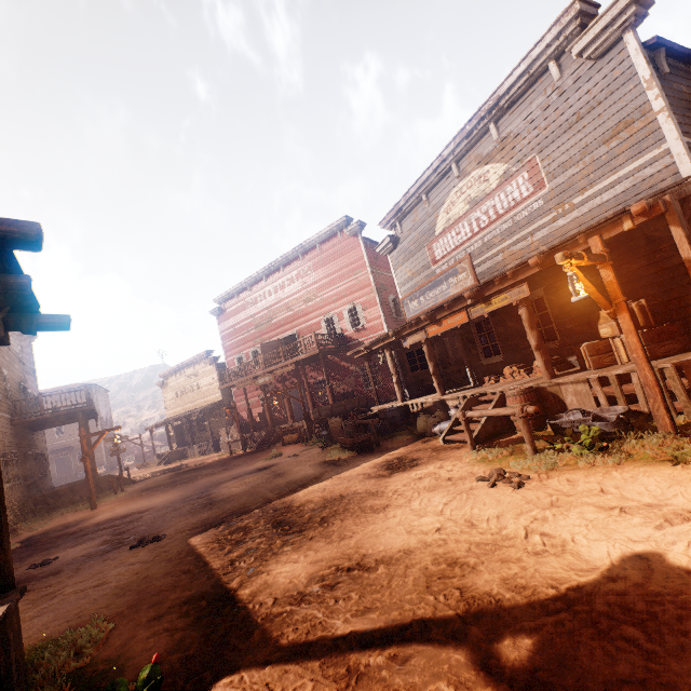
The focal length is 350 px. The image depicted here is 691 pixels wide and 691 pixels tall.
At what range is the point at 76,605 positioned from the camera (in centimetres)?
498

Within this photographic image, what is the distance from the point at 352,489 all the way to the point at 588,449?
4.27 m

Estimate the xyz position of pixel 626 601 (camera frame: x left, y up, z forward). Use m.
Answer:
(-2.01, -1.83, 2.46)

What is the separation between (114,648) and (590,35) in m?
13.1

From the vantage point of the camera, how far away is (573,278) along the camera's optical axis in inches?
191

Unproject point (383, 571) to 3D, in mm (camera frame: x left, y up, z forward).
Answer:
(-414, -2441, 3729)

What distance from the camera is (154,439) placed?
60188mm

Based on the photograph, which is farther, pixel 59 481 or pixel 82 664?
pixel 59 481

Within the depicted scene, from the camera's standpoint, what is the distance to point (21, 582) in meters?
6.86

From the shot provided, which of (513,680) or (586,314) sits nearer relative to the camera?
(513,680)

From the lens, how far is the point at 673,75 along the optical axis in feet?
24.5

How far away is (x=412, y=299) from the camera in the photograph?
464 inches

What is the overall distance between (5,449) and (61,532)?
7582 millimetres

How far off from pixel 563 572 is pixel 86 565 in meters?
8.32

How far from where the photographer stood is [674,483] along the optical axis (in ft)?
13.1

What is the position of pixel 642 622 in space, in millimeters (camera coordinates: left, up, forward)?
(-1964, -1829, 2281)

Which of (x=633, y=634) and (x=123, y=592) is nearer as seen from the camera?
(x=633, y=634)

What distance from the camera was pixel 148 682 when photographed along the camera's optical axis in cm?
266

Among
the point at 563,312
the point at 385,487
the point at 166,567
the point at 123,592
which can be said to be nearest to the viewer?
the point at 123,592

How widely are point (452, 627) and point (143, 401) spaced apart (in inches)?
3467

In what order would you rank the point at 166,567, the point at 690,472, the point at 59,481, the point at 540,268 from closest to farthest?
the point at 690,472
the point at 166,567
the point at 540,268
the point at 59,481

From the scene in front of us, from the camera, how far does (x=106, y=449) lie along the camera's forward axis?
4378 centimetres

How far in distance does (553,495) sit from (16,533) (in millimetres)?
18056
